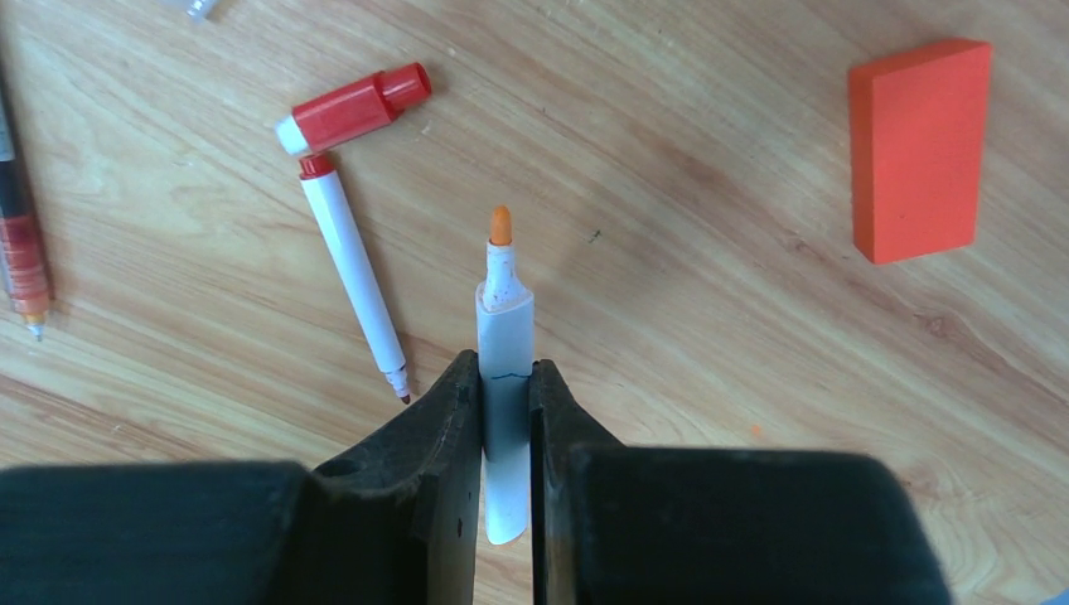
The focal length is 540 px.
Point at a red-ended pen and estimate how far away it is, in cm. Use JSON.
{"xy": [28, 289], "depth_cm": 17.1}
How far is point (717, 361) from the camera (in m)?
0.178
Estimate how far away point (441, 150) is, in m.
0.149
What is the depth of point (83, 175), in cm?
15.8
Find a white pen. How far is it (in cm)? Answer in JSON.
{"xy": [502, 296], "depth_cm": 11.5}
